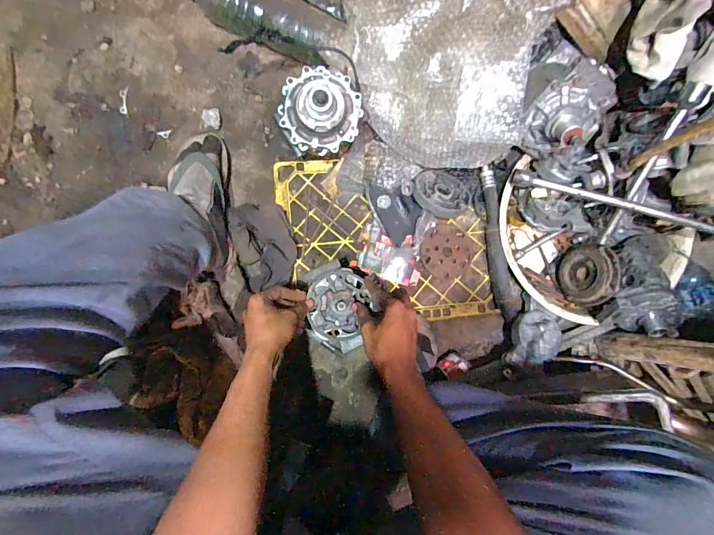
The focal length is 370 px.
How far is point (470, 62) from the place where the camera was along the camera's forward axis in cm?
55.8

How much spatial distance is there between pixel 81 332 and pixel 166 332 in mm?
322

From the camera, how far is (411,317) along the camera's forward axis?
0.51 meters

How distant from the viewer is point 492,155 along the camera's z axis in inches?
25.78

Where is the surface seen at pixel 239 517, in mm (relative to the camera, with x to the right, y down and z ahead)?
(-107, 227, 334)

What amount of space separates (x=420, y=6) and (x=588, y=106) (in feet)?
1.05

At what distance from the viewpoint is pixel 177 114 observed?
27.02 inches

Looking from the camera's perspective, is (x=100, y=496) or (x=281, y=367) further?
(x=281, y=367)

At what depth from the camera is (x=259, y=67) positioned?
703 millimetres

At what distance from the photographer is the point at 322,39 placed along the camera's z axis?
2.057 feet

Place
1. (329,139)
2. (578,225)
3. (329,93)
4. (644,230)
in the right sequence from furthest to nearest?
(644,230) > (578,225) > (329,139) > (329,93)

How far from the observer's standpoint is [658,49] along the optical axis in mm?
556

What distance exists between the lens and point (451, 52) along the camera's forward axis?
570 millimetres

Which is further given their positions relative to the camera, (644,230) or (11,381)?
(644,230)

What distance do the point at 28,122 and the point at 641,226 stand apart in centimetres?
117.1

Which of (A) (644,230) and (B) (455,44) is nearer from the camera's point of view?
(B) (455,44)

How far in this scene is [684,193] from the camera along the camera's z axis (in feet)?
1.98

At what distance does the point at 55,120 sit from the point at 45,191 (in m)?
0.13

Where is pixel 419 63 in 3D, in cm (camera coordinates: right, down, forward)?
(10.2, -33.1, 59.9)

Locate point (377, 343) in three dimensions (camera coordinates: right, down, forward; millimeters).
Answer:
(27, 101, 490)

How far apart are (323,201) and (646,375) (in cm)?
69.1

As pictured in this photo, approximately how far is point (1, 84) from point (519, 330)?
1031mm

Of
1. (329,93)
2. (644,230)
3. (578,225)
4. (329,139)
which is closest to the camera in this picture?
(329,93)
